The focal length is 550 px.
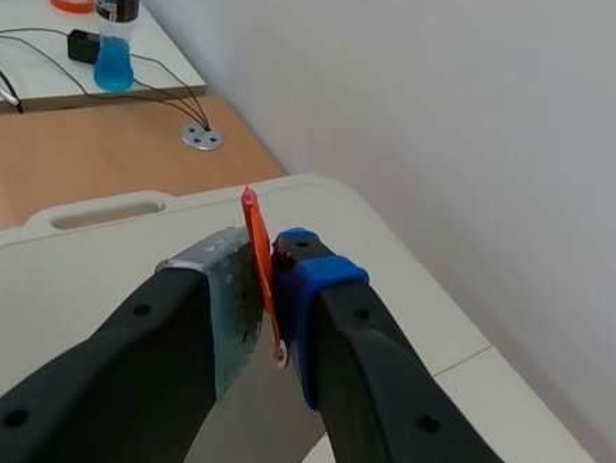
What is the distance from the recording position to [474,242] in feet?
2.221

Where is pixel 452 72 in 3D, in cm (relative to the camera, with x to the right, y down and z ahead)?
(17.1, -18.9, 65.0)

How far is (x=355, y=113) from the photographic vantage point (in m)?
0.798

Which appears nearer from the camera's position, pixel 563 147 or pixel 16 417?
pixel 16 417

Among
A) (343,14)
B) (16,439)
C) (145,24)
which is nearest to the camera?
(16,439)

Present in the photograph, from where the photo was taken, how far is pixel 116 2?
2.854 ft

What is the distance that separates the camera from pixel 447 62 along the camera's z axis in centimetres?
65.2

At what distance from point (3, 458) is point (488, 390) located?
1.551 ft

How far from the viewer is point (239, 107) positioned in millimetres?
1041

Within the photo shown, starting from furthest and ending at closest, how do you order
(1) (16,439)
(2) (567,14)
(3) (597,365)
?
(3) (597,365) → (2) (567,14) → (1) (16,439)

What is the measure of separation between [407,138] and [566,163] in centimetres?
22.2

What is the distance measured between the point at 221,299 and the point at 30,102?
925mm

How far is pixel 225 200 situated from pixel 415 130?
0.293m

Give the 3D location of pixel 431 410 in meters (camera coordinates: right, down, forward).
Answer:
(0.015, 0.022, 0.067)

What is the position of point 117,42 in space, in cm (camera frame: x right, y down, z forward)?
(-32.4, -32.0, 94.2)

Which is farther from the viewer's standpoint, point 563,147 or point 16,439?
point 563,147

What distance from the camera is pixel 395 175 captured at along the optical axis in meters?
0.759

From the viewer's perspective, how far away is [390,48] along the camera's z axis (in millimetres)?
719

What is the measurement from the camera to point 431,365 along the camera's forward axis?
0.479 m

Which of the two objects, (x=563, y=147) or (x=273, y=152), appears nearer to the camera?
(x=563, y=147)

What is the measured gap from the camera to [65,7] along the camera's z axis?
111.4cm

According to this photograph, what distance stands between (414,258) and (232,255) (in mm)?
474

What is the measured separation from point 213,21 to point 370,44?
1.404ft
